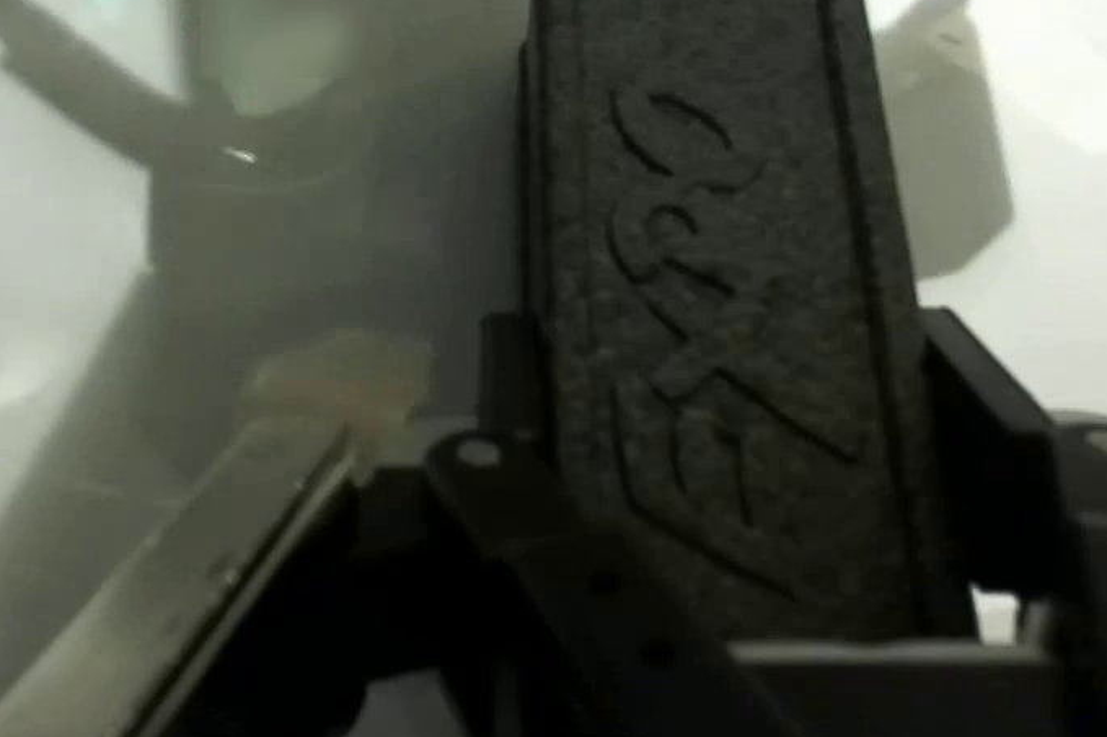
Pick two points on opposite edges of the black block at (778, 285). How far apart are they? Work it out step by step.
Real span ≈ 5.1 cm
Edge pixels: (540, 325), (911, 264)
Span in the image = √((911 − 540)² + (325 − 264)²) = 376 px
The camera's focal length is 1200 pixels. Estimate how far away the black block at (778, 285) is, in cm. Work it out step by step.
Distance = focal length × real span ÷ span in the image = 1200 × 5.1 ÷ 376 = 16.3 cm
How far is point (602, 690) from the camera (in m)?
0.08
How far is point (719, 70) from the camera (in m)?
0.17
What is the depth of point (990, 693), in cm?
9.2
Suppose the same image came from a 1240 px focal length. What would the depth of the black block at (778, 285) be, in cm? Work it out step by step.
Distance = focal length × real span ÷ span in the image = 1240 × 5.1 ÷ 376 = 16.8 cm
